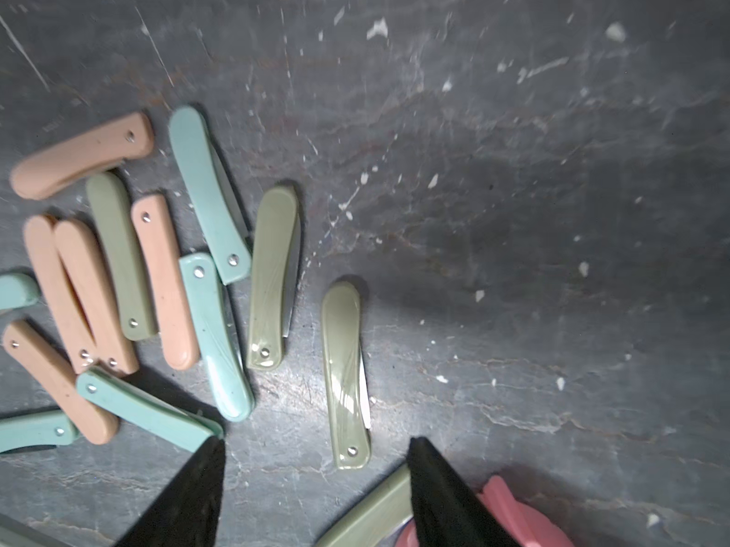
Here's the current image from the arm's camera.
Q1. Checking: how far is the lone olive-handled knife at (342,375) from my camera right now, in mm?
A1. 182 millimetres from the camera.

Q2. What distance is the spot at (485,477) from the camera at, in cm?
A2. 18.6 centimetres.

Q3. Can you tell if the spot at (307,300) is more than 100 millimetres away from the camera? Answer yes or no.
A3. yes

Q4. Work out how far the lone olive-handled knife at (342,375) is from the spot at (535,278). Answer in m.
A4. Roughly 0.115 metres in a straight line.

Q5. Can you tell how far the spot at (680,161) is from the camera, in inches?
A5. Depth: 6.8 inches.

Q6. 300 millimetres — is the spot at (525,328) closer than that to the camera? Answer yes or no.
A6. yes

